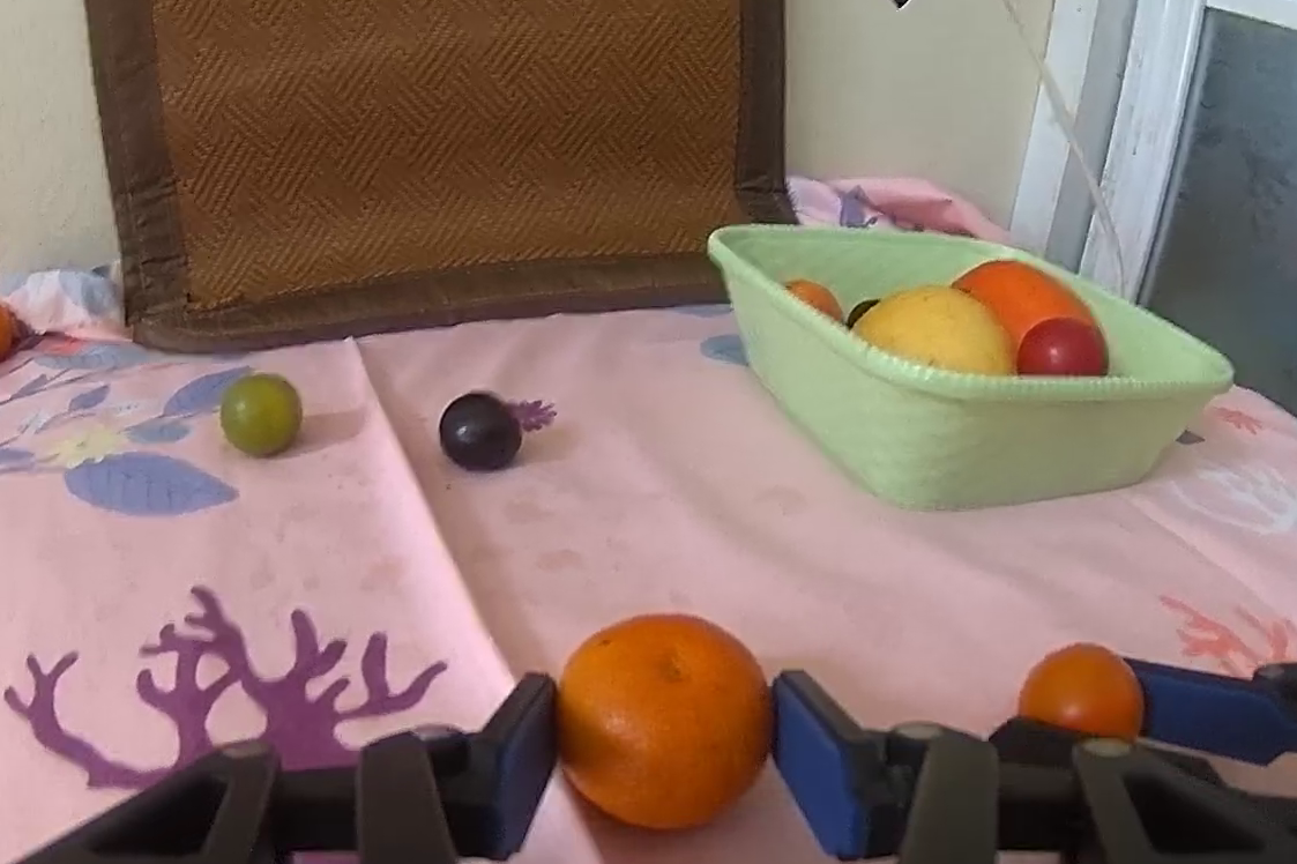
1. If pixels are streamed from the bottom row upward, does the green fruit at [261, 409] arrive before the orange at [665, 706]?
no
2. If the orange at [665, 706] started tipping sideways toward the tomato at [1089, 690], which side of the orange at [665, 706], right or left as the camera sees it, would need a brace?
right
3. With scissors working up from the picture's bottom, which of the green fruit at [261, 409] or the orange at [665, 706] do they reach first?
the orange
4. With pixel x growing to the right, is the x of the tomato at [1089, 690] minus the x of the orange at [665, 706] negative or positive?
positive
